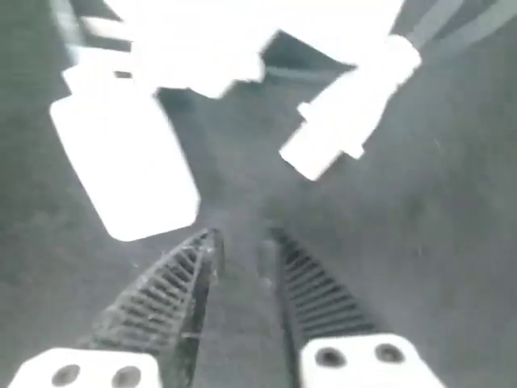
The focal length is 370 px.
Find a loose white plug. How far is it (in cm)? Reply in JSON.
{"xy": [348, 109], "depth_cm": 12.3}
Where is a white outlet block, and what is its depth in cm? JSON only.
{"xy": [125, 174], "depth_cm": 12.6}
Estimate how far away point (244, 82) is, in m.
0.131
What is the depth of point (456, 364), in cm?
18.0
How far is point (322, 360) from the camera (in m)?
0.077
